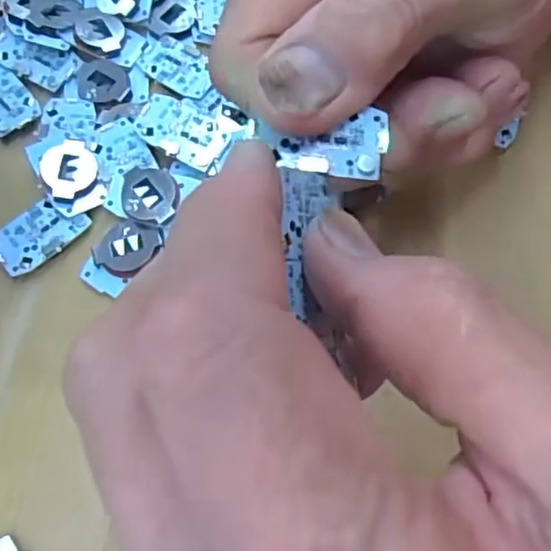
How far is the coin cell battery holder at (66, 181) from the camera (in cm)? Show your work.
Opposite edges: (51, 135), (88, 212)
Real size ≈ 2.8 cm
Size in pixels = √((88 - 51)² + (212 - 135)²) = 85 px
Focal length ≈ 620 px
Depth = focal length × real size / size in pixels = 620 × 2.8 / 85 = 20.4 cm
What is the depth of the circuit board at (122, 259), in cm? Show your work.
Opposite edges: (149, 225), (94, 291)
Real size ≈ 2.6 cm
Size in pixels = √((149 - 94)² + (291 - 225)²) = 86 px
Depth = focal length × real size / size in pixels = 620 × 2.6 / 86 = 18.7 cm
